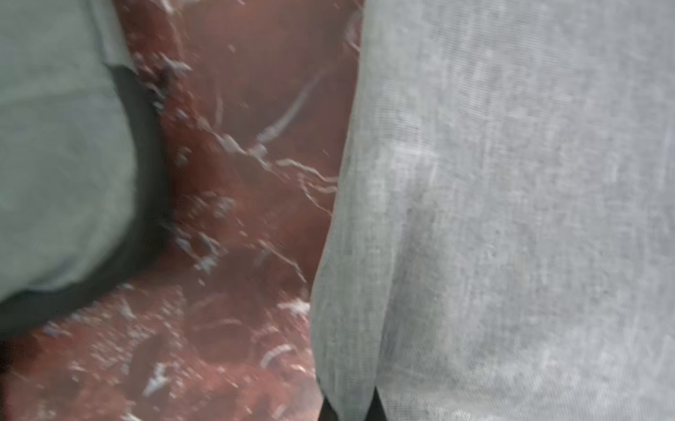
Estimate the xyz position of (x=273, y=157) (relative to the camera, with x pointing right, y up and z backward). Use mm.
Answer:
(-31, 24, -155)

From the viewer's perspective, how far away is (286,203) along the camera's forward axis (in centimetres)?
15.5

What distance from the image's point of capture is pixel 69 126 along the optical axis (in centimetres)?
12.3

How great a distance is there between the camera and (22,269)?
0.119 meters

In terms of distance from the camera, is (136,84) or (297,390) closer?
(136,84)

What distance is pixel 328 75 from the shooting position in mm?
155

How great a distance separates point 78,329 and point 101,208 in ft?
0.243

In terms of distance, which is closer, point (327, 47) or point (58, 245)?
point (58, 245)

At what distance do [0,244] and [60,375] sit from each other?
0.247ft

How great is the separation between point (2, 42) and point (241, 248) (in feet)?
0.370

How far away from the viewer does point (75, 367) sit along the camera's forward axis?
0.512 ft

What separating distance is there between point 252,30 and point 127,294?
13.6cm

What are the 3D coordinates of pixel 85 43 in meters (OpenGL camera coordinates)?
(-0.095, 0.059, -0.124)

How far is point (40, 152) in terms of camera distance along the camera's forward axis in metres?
0.122

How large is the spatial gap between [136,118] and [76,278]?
2.42 inches

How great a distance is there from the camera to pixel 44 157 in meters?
0.122

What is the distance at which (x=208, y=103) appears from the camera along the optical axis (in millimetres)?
155

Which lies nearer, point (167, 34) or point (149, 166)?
point (149, 166)

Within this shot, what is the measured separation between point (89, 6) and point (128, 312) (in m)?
0.125

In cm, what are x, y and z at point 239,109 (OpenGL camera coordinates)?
(-4.7, 4.6, -15.5)

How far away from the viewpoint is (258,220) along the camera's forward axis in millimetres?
155
